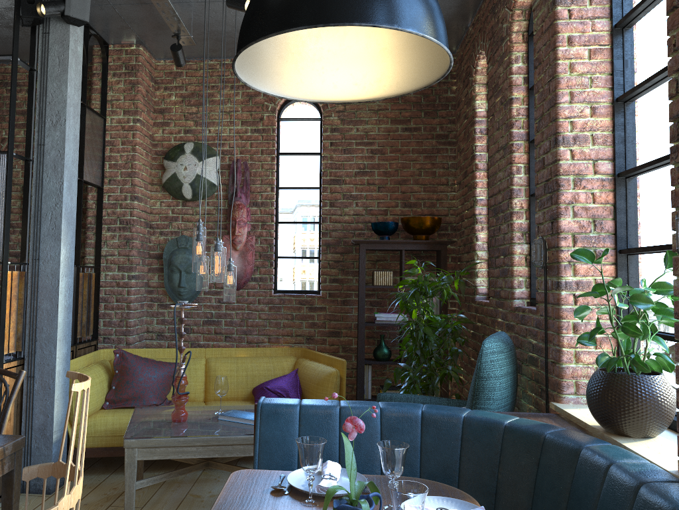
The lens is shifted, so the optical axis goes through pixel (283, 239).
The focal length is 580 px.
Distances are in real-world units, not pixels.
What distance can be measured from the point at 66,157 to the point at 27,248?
2.08ft

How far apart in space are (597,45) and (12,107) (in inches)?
126

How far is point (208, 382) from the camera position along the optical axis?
15.4 ft

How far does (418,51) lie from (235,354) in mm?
3750

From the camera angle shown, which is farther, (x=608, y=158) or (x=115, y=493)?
(x=115, y=493)

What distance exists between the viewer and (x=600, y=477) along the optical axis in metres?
1.79

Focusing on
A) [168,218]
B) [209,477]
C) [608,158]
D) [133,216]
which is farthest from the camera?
[168,218]

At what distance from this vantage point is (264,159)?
516 centimetres

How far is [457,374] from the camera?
3.52m

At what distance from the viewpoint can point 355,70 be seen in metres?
1.67

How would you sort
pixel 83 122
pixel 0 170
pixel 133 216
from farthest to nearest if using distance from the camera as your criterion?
pixel 133 216 → pixel 83 122 → pixel 0 170

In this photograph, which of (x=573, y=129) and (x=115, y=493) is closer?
(x=573, y=129)

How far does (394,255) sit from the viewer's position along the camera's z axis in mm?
5003

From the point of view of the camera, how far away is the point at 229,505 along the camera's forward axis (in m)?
1.79

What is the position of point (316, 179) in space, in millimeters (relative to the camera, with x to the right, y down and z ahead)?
(291, -539, 5237)

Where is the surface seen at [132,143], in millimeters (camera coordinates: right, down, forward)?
(-1278, -813, 4913)

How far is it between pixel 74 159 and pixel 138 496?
219 cm

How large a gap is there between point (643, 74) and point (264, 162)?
3188mm

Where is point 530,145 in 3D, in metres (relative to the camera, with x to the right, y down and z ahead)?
(1.42, -0.54, 3.37)

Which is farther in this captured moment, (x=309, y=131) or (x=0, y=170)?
(x=309, y=131)

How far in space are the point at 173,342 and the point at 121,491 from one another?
63.5 inches

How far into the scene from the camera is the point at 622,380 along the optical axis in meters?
2.04

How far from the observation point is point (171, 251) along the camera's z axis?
511 centimetres
